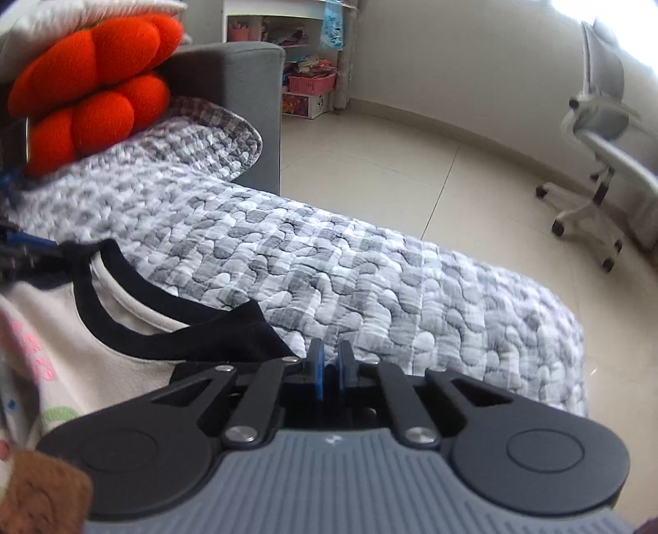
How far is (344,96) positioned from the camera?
5.555ft

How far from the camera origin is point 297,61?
1464 mm

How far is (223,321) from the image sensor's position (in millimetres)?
160

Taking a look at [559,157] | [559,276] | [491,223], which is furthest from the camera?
[559,157]

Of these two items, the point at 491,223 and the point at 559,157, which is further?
the point at 559,157

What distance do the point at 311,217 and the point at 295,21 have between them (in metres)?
1.778

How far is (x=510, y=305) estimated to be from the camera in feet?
0.670

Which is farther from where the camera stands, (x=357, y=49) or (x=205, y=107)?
(x=357, y=49)

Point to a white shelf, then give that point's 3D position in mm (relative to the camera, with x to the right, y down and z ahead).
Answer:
(304, 54), at (-152, -1297, 1468)

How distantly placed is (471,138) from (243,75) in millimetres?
1591

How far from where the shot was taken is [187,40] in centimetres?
57.9

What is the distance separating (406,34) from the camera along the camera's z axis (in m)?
1.359

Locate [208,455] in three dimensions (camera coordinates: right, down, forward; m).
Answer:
(-0.023, 0.035, 0.048)

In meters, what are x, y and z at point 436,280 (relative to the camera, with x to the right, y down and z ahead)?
(0.078, 0.006, 0.217)

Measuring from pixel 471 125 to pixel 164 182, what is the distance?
181.6cm

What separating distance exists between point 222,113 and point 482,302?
0.515m

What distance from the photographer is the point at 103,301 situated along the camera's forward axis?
0.172 metres

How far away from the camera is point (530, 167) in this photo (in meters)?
1.501
